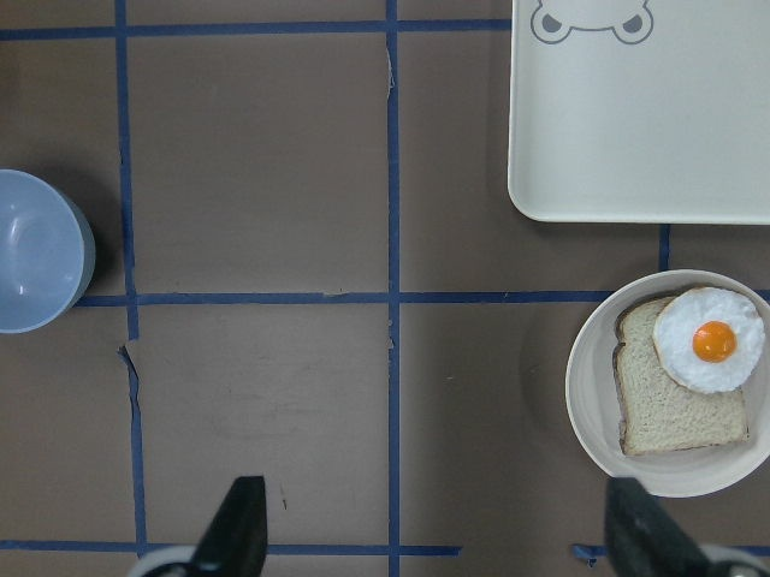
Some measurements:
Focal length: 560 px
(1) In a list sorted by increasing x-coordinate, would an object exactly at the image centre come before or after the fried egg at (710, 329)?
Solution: before
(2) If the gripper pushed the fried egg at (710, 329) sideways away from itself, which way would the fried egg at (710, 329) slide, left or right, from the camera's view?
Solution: right
